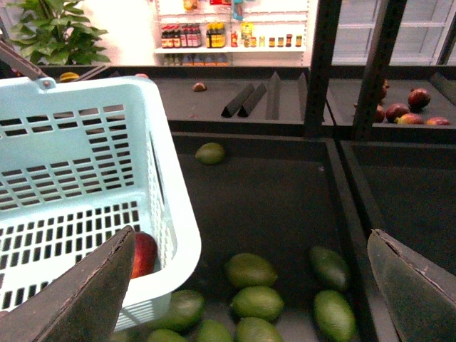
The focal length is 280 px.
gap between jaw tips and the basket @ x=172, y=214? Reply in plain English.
It's 15 cm.
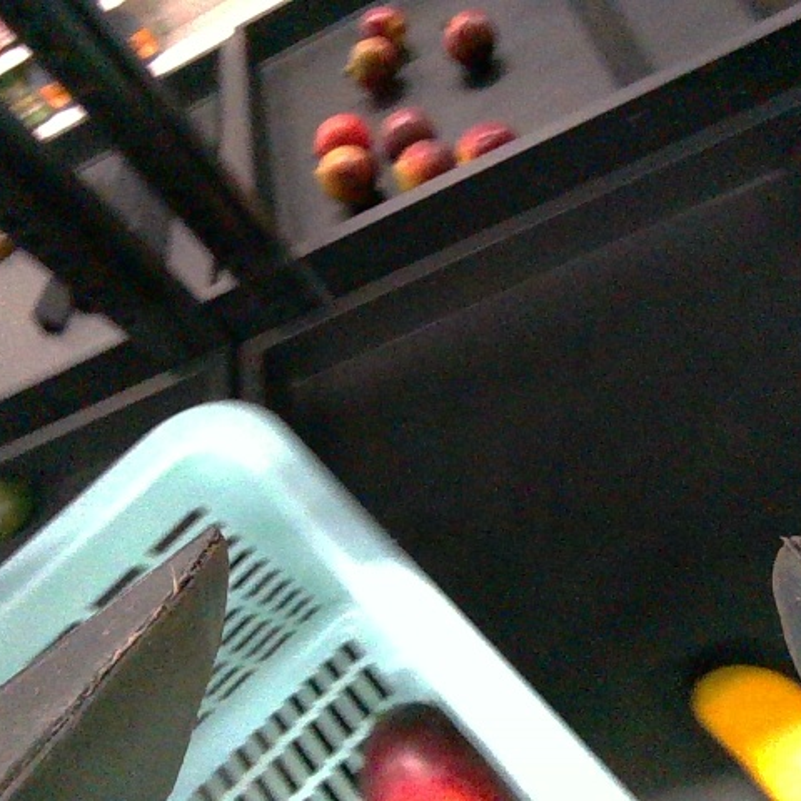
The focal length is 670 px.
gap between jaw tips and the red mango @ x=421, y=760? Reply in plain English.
It's 30 cm.
